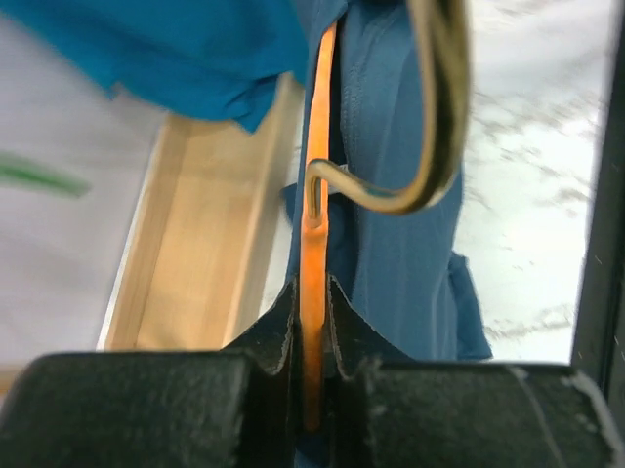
Pixel column 603, row 246 or pixel column 94, row 345: which one is nearer the camera?
pixel column 603, row 246
So how far away from us is pixel column 337, row 24 in this picture?
~16.9 cm
How far back from the lens is pixel column 290, row 64?
~54.6 cm
So which is further, pixel column 368, row 92 or pixel column 202, row 63?
pixel column 202, row 63
Tell me the distance between pixel column 603, row 246 and pixel column 368, row 92.
~38.4 cm
What's the distance from my viewpoint to pixel column 55, row 167?
~58.7 cm
